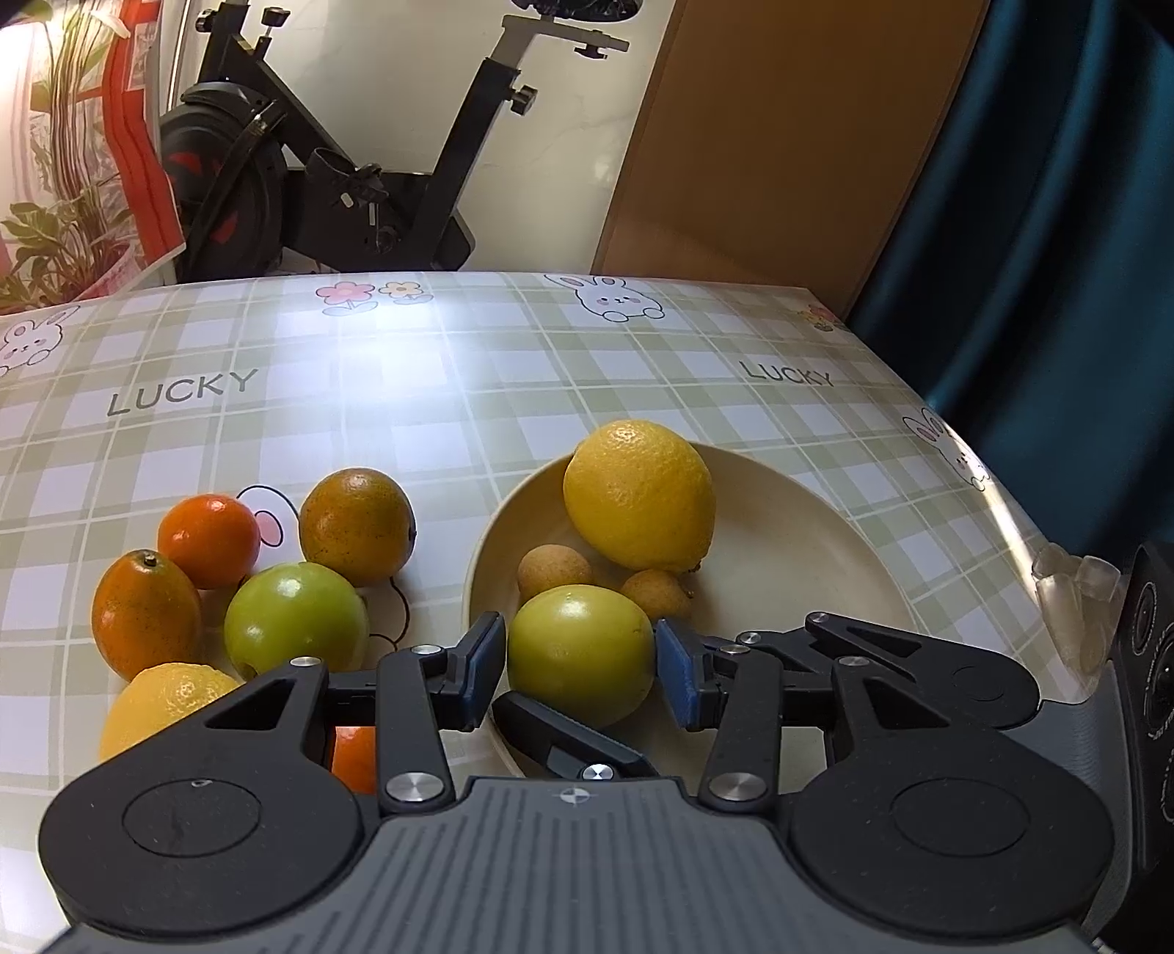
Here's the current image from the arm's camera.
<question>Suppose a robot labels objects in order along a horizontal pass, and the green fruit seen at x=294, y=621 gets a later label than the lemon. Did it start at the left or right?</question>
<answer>right</answer>
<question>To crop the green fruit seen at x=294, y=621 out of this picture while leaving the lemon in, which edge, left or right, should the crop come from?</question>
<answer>left</answer>
